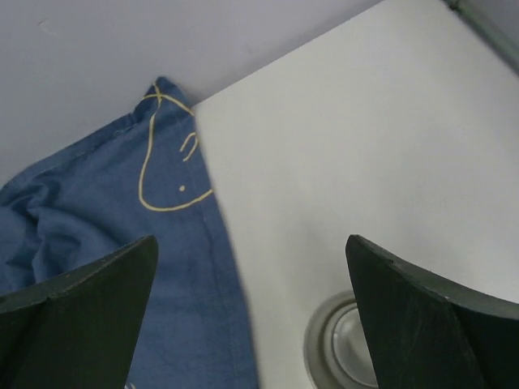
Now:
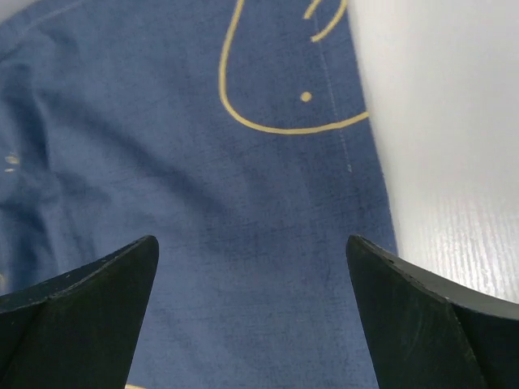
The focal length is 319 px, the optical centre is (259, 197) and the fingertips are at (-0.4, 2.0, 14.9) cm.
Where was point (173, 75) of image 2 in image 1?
[113, 190]
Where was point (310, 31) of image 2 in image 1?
[183, 156]
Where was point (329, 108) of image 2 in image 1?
[193, 191]
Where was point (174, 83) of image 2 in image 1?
[114, 194]
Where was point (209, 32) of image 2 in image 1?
[133, 166]
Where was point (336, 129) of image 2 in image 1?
[197, 201]
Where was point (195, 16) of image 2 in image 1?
[126, 159]
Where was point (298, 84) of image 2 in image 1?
[178, 183]
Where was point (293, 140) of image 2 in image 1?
[177, 212]
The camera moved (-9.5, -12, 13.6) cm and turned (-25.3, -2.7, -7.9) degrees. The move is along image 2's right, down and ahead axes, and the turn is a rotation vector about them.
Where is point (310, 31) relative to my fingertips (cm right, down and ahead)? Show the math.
In image 1: (183, 156)
Lens distortion: small
With the camera's turn undone = (183, 156) rotated by (25.3, 2.7, 7.9) degrees = (205, -17)
Disparity in x = 205 − 310 = -105 px
Pixels from centre = 205 − 259 = -54 px
Depth = (focal length × move right − pixels from centre × move ahead) ÷ disparity = (319 × (-9.5) − (-54) × 13.6) ÷ (-105) = (-3030.5 − (-734.4)) ÷ (-105) = -2296.1 ÷ (-105) = 21.9 cm
Right of the camera = (x − centre x) × depth ÷ focal length = (310 − 259) × 21.9 ÷ 319 = 3.5 cm
Down from the camera = (y − centre y) × depth ÷ focal length = (31 − 197) × 21.9 ÷ 319 = -11.4 cm
From the fingertips = (right, down, depth) − fingertips = (3.5, -11.4, 21.9) − (-0.4, 2.0, 14.9) = (3.9, -13.4, 7.0) cm
If I closed now, would that point be between the fingertips? no
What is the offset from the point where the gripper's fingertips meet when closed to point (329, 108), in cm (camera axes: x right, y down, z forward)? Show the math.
In image 1: (193, 191)
Lens distortion: small
With the camera's turn undone = (193, 191) rotated by (25.3, 2.7, 7.9) degrees = (214, 30)
Disparity in x = 214 − 329 = -115 px
Pixels from centre = 214 − 259 = -45 px
Depth = (focal length × move right − pixels from centre × move ahead) ÷ disparity = (319 × (-9.5) − (-45) × 13.6) ÷ (-115) = (-3030.5 − (-612)) ÷ (-115) = -2418.5 ÷ (-115) = 21.0 cm
Right of the camera = (x − centre x) × depth ÷ focal length = (329 − 259) × 21.0 ÷ 319 = 4.6 cm
Down from the camera = (y − centre y) × depth ÷ focal length = (108 − 197) × 21.0 ÷ 319 = -5.9 cm
From the fingertips = (right, down, depth) − fingertips = (4.6, -5.9, 21.0) − (-0.4, 2.0, 14.9) = (5.0, -7.9, 6.1) cm
If I closed now, would that point be between the fingertips? no
